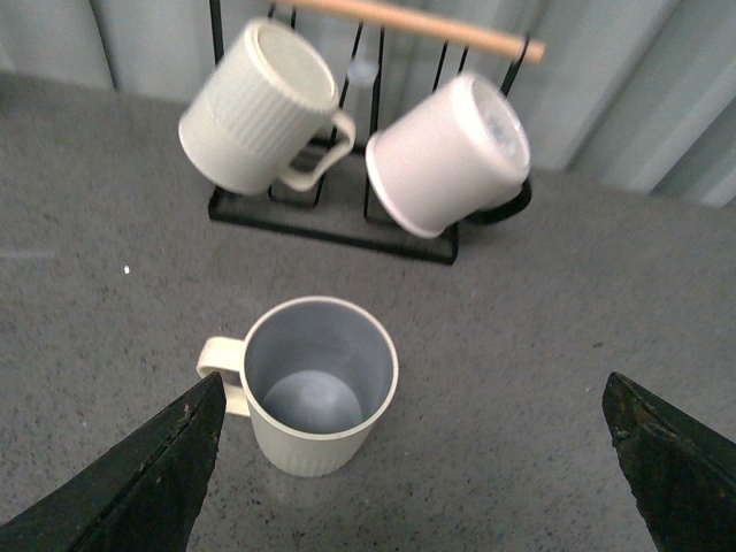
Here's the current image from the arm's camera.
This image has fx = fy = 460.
Q: What's the along-axis gap between the gripper tips and the mug rack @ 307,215? [m] No need to be exact.
A: 0.32
Q: Determine the left-right offset of the mug rack from the fingertips. [m] No need to be exact.
A: left by 0.07
Q: Determine the lateral and vertical displacement of the end effector required to align it with the cup @ 269,94 in the gripper frame. [m] No need to be exact.
A: left by 0.07, then up by 0.03
